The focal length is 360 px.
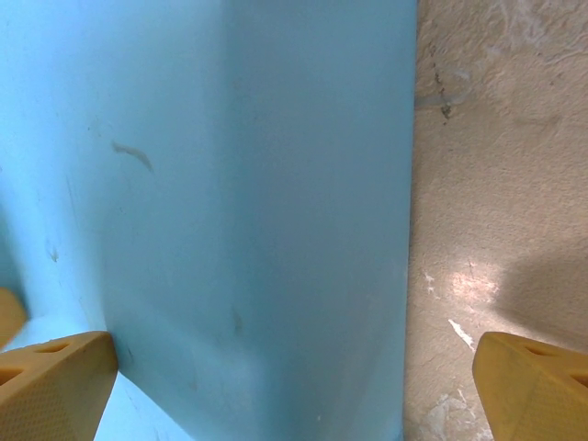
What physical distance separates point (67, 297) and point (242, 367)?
64 millimetres

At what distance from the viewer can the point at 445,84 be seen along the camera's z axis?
0.093 meters

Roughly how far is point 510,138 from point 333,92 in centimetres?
5.1

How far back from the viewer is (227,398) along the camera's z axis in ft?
0.219

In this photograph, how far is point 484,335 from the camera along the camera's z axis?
0.090 meters

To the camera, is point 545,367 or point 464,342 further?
point 464,342

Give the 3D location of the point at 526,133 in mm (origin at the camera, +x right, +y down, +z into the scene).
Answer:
(56, -20, 86)

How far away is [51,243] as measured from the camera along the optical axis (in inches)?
3.71

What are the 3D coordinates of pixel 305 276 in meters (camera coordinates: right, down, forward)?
(0.002, 0.011, 0.066)

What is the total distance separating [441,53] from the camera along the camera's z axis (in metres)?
0.091

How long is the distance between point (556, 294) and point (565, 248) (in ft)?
0.043

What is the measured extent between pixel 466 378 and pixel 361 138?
0.089 metres

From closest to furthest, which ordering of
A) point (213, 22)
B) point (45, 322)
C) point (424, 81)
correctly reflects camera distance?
1. point (213, 22)
2. point (424, 81)
3. point (45, 322)

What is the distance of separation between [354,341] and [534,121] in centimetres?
6.7

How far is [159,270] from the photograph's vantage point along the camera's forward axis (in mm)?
68

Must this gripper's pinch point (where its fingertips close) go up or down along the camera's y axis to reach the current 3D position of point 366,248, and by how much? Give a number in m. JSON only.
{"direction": "up", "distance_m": 0.027}

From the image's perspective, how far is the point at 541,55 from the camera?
0.261ft

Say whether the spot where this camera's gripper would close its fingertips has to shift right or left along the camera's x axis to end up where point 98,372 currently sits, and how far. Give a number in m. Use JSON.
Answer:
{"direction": "left", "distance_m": 0.048}

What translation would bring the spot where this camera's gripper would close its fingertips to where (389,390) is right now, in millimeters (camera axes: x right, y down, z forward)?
(29, 18, 15)

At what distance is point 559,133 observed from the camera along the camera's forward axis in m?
0.082

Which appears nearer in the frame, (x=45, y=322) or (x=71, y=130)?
(x=71, y=130)

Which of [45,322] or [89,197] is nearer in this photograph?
[89,197]

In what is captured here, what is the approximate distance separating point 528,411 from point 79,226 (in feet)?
0.343

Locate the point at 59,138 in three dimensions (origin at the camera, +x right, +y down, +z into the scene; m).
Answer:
(-0.050, -0.017, 0.077)

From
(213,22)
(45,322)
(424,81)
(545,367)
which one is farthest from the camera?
(45,322)

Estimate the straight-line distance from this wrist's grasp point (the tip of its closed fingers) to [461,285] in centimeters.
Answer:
5.3

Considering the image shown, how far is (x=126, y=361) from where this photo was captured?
0.293ft
